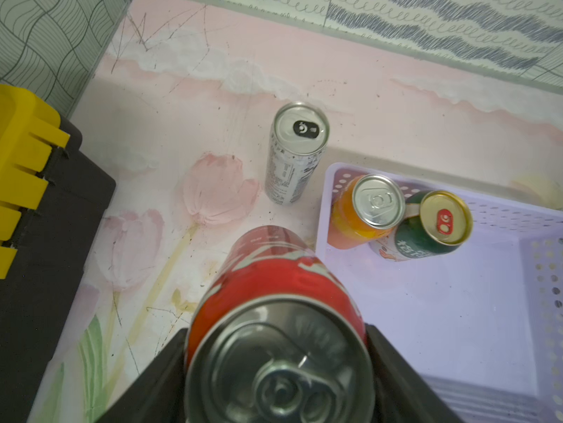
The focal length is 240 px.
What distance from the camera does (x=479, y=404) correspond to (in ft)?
1.006

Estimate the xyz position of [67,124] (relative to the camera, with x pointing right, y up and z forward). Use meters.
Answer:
(-0.206, 0.078, 0.220)

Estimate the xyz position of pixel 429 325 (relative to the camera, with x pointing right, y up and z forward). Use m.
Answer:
(0.198, -0.143, 0.326)

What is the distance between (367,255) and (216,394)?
1.009ft

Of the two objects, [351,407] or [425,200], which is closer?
[351,407]

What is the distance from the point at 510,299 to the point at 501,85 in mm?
377

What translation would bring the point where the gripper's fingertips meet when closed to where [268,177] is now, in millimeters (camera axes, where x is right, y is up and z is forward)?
(-14, 88, 199)

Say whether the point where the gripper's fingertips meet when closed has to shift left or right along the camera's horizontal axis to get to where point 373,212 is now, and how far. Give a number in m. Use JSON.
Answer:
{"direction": "right", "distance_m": 0.093}

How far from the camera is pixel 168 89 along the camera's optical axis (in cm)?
38.3

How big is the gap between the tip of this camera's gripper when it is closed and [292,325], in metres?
0.032

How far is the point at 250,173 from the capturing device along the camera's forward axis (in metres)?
0.359

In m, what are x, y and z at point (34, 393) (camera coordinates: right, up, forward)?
(-0.271, -0.186, 0.256)

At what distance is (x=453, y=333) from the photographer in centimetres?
32.6

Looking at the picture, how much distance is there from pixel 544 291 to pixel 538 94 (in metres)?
0.369

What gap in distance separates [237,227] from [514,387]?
409mm

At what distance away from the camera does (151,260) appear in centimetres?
31.2

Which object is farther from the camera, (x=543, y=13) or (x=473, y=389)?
(x=543, y=13)

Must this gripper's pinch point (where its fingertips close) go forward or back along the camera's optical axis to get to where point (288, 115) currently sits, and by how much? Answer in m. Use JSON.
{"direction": "forward", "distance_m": 0.128}

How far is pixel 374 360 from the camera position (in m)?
0.071

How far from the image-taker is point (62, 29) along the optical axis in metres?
0.362

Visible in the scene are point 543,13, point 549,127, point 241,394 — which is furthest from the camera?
point 549,127

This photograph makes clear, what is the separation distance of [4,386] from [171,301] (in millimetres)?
149

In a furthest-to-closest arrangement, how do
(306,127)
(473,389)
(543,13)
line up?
(543,13)
(473,389)
(306,127)

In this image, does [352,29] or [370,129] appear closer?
[370,129]

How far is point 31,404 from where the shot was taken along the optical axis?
0.257 meters

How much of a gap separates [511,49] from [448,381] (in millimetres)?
553

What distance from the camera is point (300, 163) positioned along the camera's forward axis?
0.224m
